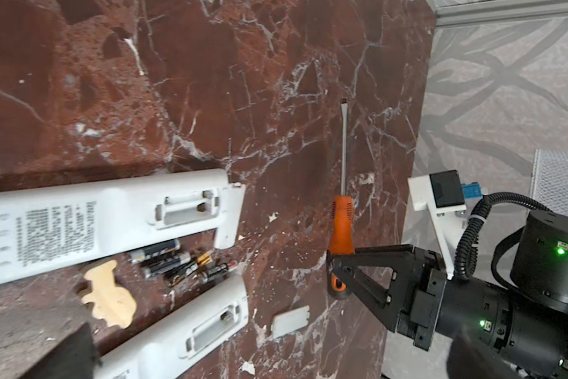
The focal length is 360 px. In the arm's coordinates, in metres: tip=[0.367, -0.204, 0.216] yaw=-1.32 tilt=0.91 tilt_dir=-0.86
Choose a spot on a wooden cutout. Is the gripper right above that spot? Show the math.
Wooden cutout: at (112, 299)
Spot straight below the gripper: (29, 216)
Error right in the picture ≈ 0.052 m
Error up in the picture ≈ -0.072 m
Picture right, in the arm's axes = (cos(yaw), sin(yaw)) = (cos(-1.32), sin(-1.32)) = (0.248, -0.969)
Picture up, in the arm's axes = (-sin(yaw), cos(yaw)) = (0.969, 0.248)
Move = error right × picture right + error up × picture up = 0.052 × (0.248, -0.969) + (-0.072) × (0.969, 0.248) = (-0.057, -0.068) m
Goal = tip + move = (0.367, -0.204) + (-0.057, -0.068) = (0.310, -0.272) m
Length of the move = √((-0.057)² + (-0.068)²) = 0.089 m
Lined up (within 0.02 m)? 0.089 ≥ 0.02, so no
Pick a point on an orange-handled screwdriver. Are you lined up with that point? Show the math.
Orange-handled screwdriver: at (341, 243)
Spot straight below the gripper: (29, 216)
Error right in the picture ≈ 0.261 m
Error up in the picture ≈ -0.073 m
Picture right, in the arm's axes = (cos(yaw), sin(yaw)) = (cos(-1.32), sin(-1.32)) = (0.248, -0.969)
Picture up, in the arm's axes = (-sin(yaw), cos(yaw)) = (0.969, 0.248)
Move = error right × picture right + error up × picture up = 0.261 × (0.248, -0.969) + (-0.073) × (0.969, 0.248) = (-0.006, -0.271) m
Goal = tip + move = (0.367, -0.204) + (-0.006, -0.271) = (0.361, -0.475) m
Length of the move = √((-0.006)² + (-0.271)²) = 0.271 m
Lined up (within 0.02 m)? 0.271 ≥ 0.02, so no
